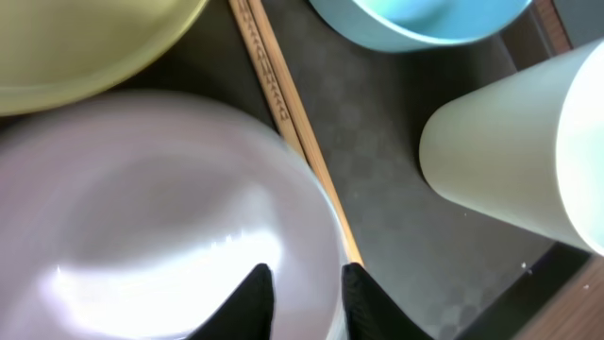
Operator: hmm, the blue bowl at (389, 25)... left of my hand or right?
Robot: For the blue bowl at (389, 25), it's right.
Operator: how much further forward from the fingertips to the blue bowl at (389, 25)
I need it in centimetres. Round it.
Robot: About 6 centimetres along the axis.
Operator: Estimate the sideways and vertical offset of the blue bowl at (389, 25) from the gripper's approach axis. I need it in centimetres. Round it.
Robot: Move the gripper 3 centimetres to the right and 7 centimetres up.
